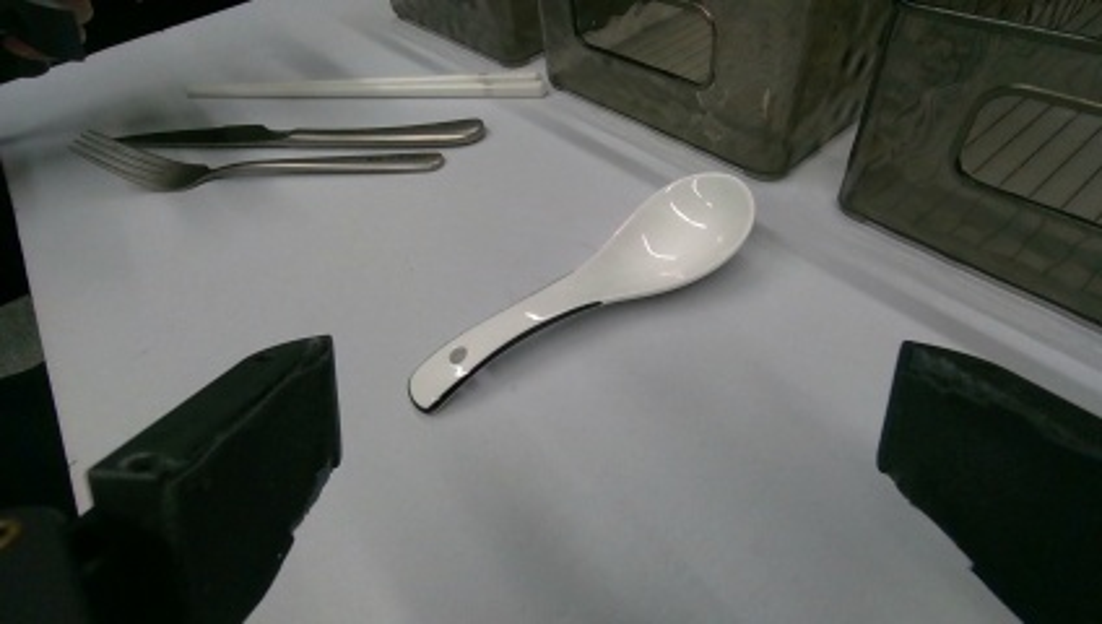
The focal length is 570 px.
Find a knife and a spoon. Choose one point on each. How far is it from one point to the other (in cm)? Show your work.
Knife: at (463, 131), depth ≈ 28.5 cm
Spoon: at (682, 235), depth ≈ 20.4 cm
Offset across the image ≈ 11.1 cm
Depth offset = 28.5 - 20.4 = 8.1 cm
Distance = sqrt(offset across the image^2 + depth offset^2) = sqrt(11.1^2 + 8.1^2) = 13.7 cm
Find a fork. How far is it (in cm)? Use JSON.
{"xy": [162, 175], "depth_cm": 29.8}
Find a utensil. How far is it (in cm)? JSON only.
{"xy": [518, 84], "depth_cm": 31.8}
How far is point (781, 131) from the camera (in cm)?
21.9
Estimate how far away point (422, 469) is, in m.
0.167
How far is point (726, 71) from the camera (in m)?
0.218
